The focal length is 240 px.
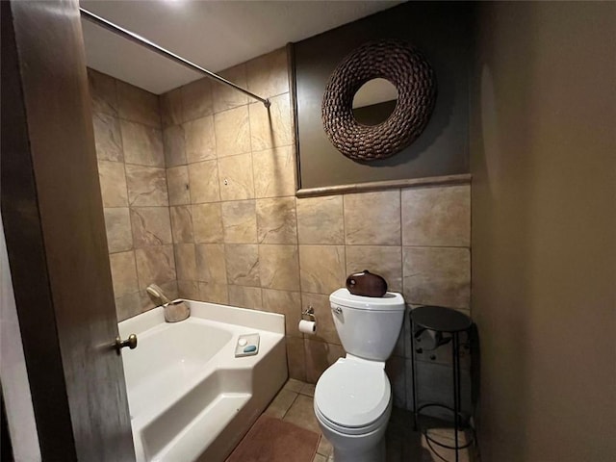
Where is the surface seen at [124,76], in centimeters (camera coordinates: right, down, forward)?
(-135, -114, 176)

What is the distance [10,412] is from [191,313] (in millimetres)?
2008

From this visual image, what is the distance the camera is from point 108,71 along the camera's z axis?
66.7 inches

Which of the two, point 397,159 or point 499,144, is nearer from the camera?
point 499,144

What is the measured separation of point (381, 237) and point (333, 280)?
420 mm

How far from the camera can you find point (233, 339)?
1728 mm

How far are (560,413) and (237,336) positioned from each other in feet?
5.58

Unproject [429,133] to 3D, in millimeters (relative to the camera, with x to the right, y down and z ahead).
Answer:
(654, -525, 1283)

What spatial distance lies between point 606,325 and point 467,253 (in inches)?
38.7

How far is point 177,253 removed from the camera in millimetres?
2146

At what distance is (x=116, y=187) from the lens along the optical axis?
175cm

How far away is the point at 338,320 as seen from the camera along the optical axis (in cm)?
140

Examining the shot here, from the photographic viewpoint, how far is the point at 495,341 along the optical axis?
892 mm

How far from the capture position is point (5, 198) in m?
0.31

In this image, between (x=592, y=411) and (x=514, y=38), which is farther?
(x=514, y=38)

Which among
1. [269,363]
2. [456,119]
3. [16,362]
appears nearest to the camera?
[16,362]

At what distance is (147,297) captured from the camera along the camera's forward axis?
196 centimetres

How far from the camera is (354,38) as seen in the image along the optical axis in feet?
4.53

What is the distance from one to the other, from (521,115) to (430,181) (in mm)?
644

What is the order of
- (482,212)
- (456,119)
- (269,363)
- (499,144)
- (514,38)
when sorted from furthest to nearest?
(269,363)
(456,119)
(482,212)
(499,144)
(514,38)

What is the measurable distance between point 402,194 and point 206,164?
4.91 ft

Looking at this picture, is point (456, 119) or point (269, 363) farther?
point (269, 363)

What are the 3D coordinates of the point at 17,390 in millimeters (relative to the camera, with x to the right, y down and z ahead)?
(-370, 203, 304)
